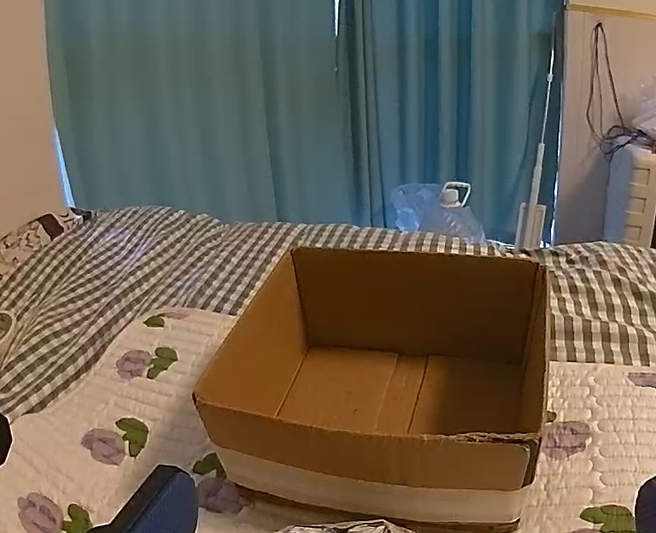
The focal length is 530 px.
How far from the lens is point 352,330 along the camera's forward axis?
19.12 inches

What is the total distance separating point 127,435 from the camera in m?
0.45

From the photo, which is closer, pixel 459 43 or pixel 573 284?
pixel 573 284

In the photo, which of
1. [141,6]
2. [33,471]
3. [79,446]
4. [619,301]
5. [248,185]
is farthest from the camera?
[248,185]

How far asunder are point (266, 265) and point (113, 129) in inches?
25.96

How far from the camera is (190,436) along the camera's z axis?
1.445 ft

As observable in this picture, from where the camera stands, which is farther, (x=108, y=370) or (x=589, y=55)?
(x=589, y=55)

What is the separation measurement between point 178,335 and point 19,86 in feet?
1.93

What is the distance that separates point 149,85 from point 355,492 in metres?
1.14

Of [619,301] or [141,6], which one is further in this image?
[141,6]

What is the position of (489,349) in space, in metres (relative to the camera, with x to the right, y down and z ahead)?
(0.144, 0.074, 0.451)

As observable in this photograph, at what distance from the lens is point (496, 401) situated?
1.366ft

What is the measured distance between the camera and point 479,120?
2.13 m

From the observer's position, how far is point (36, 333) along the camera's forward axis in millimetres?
537

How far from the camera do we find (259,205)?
5.460ft

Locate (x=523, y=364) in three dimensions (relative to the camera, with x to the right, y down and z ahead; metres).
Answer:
(0.173, 0.086, 0.441)

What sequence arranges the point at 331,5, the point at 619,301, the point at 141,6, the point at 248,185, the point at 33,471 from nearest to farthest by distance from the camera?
the point at 33,471, the point at 619,301, the point at 141,6, the point at 248,185, the point at 331,5

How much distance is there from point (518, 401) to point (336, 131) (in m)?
1.91

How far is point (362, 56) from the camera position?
7.121 ft

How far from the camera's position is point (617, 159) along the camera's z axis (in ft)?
5.57

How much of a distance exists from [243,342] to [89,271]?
1.505 feet

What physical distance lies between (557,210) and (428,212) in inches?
26.89

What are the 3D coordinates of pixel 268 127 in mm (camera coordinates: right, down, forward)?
(-200, -448, 1664)
